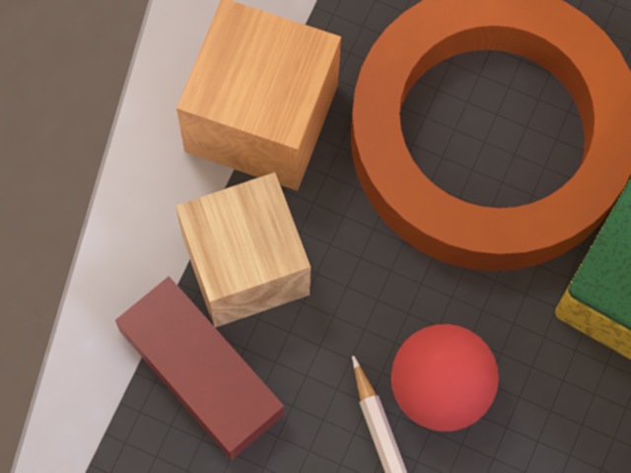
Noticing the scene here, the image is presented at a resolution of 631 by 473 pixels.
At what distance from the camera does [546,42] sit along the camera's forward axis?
2.196ft

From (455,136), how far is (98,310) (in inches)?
6.23

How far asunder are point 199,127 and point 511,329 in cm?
14.4

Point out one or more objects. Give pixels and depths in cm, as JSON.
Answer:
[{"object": "block", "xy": [200, 368], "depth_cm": 63.3}, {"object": "cube", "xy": [245, 249], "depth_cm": 62.5}]

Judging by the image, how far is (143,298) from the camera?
0.641m

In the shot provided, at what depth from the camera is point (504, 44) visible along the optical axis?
2.250 feet

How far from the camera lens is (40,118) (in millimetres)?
1543

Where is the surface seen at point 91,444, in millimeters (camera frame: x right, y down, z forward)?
(-85, 79, 643)

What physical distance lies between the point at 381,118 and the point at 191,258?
0.091 meters

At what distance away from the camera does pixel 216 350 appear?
25.02 inches

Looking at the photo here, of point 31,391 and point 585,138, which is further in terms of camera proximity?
point 31,391

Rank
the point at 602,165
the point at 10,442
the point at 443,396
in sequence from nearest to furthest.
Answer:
the point at 443,396, the point at 602,165, the point at 10,442

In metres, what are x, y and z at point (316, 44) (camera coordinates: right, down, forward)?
(0.001, -0.072, 0.639)

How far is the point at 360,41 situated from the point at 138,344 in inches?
6.20

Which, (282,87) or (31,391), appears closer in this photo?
(282,87)

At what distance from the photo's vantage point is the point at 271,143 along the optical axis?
63.1cm

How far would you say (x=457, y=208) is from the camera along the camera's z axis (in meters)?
0.646

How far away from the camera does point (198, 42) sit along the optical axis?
27.23 inches
